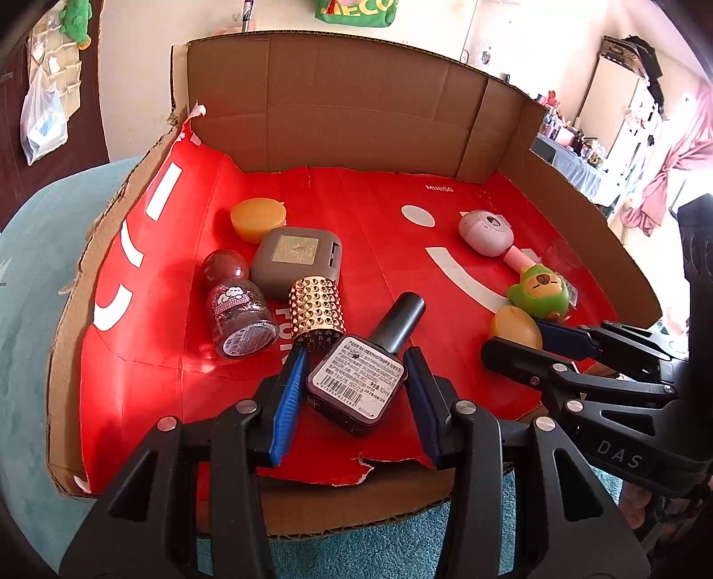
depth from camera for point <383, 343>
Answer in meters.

about 0.121 meters

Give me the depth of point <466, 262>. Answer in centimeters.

about 19.8 centimeters

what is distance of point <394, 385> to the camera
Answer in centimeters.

about 10.4 centimeters

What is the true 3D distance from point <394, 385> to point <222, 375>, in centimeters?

about 7.6 centimeters

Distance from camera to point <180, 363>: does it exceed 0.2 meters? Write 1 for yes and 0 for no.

0

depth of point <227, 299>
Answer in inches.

about 4.2 inches

